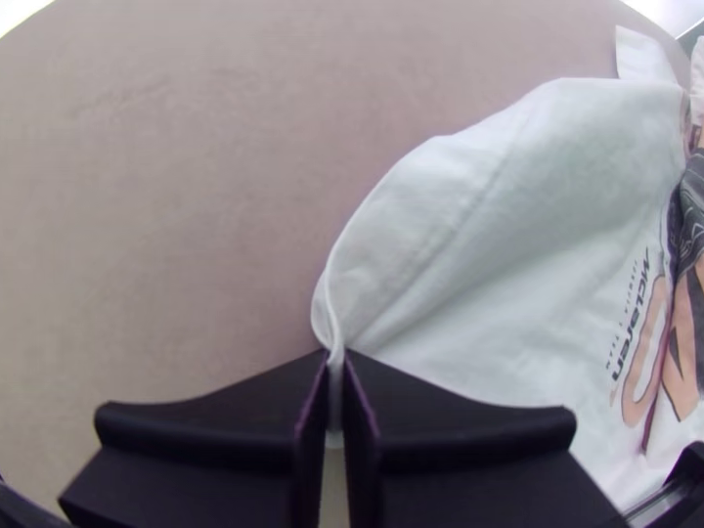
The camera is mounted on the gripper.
Is the spot at (282, 514) or is the spot at (148, 365) the farther one from the camera? -> The spot at (148, 365) is further.
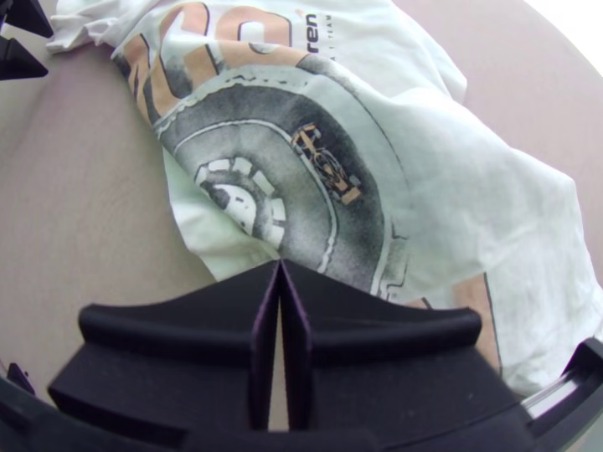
Is the spot at (308, 286) or is the spot at (331, 156) the farther one from the camera? -> The spot at (331, 156) is further.
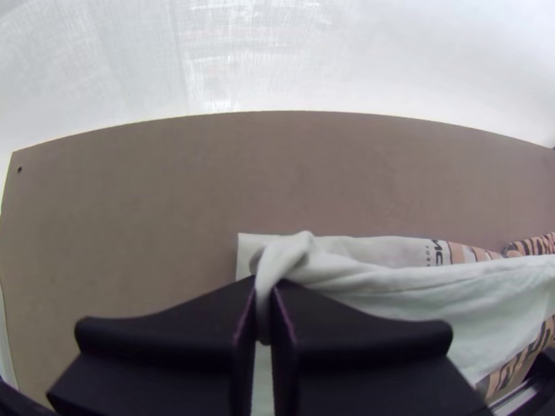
Is the spot at (472, 198) or is the spot at (369, 234) the farther one from the camera? -> The spot at (472, 198) is further.
